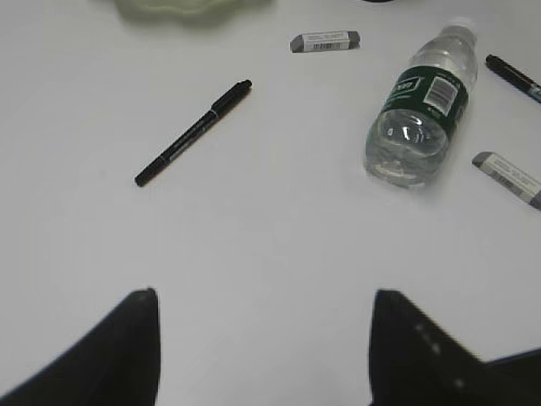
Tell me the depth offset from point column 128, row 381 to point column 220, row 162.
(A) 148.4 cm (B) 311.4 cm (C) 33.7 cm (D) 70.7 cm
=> (C) 33.7 cm
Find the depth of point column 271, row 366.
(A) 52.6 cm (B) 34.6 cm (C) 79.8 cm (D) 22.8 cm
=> (B) 34.6 cm
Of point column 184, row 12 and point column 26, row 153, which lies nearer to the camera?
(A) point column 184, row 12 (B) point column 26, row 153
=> (B) point column 26, row 153
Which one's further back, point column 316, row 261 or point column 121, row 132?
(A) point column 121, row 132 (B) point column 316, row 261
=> (A) point column 121, row 132
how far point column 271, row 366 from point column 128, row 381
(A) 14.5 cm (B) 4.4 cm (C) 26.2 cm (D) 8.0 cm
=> (C) 26.2 cm
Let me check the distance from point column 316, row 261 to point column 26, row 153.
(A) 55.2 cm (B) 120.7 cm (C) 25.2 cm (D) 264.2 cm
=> (C) 25.2 cm
